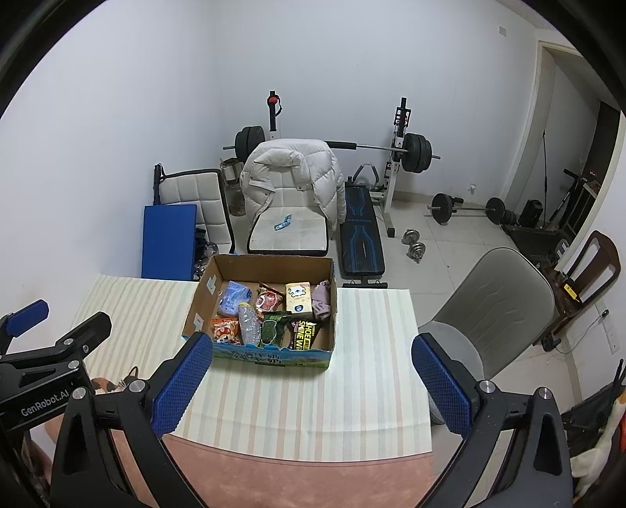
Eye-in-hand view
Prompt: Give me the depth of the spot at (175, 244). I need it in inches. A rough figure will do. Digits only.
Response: 40

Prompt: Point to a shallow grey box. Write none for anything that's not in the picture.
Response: none

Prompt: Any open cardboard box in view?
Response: yep

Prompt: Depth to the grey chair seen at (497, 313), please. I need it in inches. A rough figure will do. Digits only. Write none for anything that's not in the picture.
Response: 27

